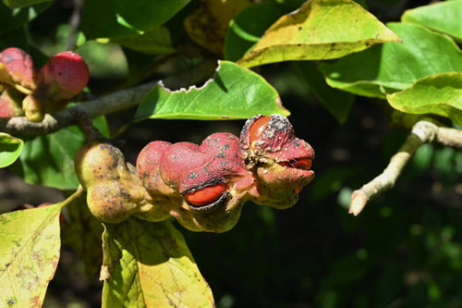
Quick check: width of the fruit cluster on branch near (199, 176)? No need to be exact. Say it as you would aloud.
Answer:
One inch.
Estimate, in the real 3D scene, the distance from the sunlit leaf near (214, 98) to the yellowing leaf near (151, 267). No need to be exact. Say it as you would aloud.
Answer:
Two inches.
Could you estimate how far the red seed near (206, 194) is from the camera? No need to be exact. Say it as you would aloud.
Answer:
Ten inches.
